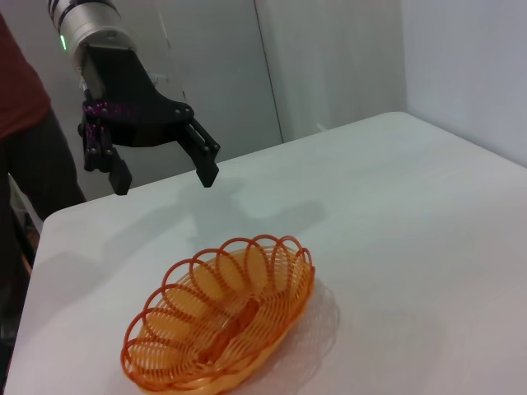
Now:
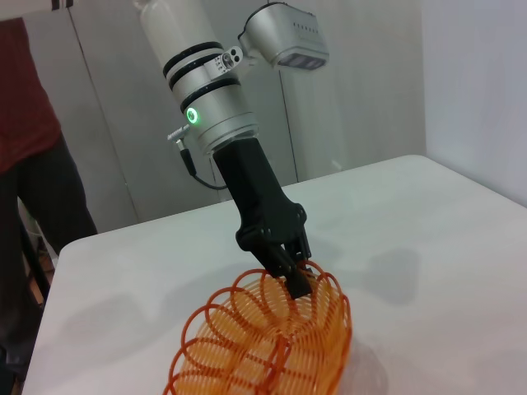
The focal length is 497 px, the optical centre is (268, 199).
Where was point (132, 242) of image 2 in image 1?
[116, 209]
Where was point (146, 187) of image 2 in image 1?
[130, 158]
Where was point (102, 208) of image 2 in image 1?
[87, 181]
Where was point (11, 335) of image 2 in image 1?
[4, 310]
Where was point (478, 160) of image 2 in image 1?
[456, 113]
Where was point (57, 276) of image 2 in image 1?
[42, 242]
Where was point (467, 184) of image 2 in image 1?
[446, 137]
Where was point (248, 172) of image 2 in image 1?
moved
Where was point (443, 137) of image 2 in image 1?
[422, 91]
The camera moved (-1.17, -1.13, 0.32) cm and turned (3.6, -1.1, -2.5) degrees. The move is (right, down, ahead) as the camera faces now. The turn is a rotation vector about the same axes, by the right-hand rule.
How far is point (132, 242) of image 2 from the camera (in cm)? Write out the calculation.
In image 1: (116, 209)
Lens distortion: small
With the camera's turn undone = (116, 209) rotated by (-3.6, 1.1, 2.5) degrees = (125, 234)
Disparity in y = 234 - 242 = -8 px, too small to triangulate
Depth ~ 72.2 cm
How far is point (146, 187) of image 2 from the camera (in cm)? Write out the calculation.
In image 1: (130, 158)
Lens distortion: small
With the camera's turn undone = (130, 158) rotated by (-3.6, 1.1, 2.5) degrees = (142, 184)
Disparity in x = 142 - 146 = -4 px, too small to triangulate
Depth ~ 181.9 cm
